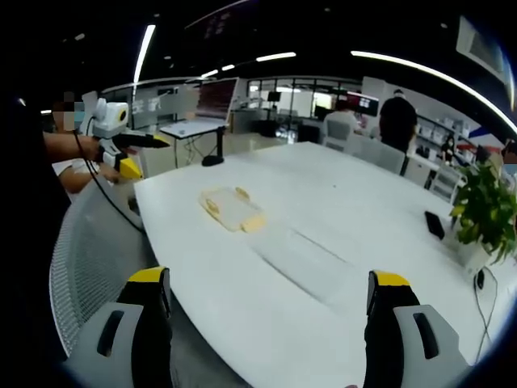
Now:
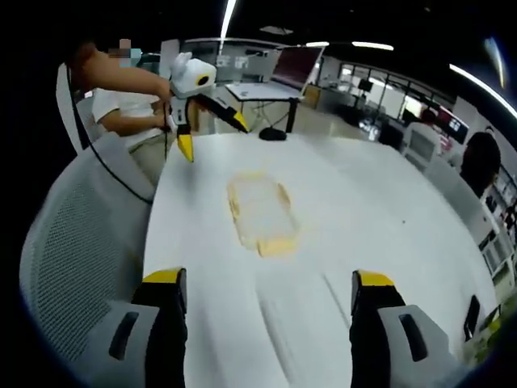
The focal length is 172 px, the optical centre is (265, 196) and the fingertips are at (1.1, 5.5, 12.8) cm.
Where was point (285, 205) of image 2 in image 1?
[245, 200]
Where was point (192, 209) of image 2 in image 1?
[181, 222]
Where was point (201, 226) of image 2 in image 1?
[193, 231]
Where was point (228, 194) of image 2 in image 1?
[202, 205]
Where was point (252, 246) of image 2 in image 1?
[237, 229]
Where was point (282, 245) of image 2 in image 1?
[257, 222]
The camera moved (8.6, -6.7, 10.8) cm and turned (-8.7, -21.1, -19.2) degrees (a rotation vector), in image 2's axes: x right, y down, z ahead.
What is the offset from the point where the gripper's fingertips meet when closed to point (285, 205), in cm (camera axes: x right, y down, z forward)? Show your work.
Match in image 1: (245, 200)
Lens distortion: small
Corrected for the turn = (245, 200) rotated by (8.7, 21.1, 19.2) degrees = (313, 178)
Parallax in x = 313 - 285 = 28 px
Pixels from centre = 313 - 265 = 48 px
Depth = (focal length * move right - pixels from centre * move ahead) / parallax = (172 * 8.6 - 48 * 10.8) / 28 = (1479.2 - 518.4) / 28 = 960.8 / 28 = 34.3 cm
Right of the camera = (x - centre x) * depth / focal length = (285 - 265) * 34.3 / 172 = 4.0 cm
Down from the camera = (y - centre y) * depth / focal length = (205 - 196) * 34.3 / 172 = 1.8 cm
From the fingertips = (right, down, depth) - fingertips = (4.0, 1.8, 34.3) - (1.1, 5.5, 12.8) = (2.9, -3.7, 21.5) cm
Is that point where the fingertips would close? no
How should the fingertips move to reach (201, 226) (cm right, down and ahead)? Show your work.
Match in image 1: (193, 231)
Lens distortion: small
Corrected for the turn = (193, 231) rotated by (8.7, 21.1, 19.2) degrees = (257, 190)
Parallax in x = 257 - 201 = 56 px
Pixels from centre = 257 - 265 = -8 px
Depth = (focal length * move right - pixels from centre * move ahead) / parallax = (172 * 8.6 - (-8) * 10.8) / 56 = (1479.2 - (-86.4)) / 56 = 1565.6 / 56 = 28.0 cm
Right of the camera: about -11.1 cm
Down from the camera: about 5.2 cm
From the fingertips = (right, down, depth) - fingertips = (-11.1, 5.2, 28.0) - (1.1, 5.5, 12.8) = (-12.2, -0.3, 15.2) cm
Is that point where the fingertips would close? no
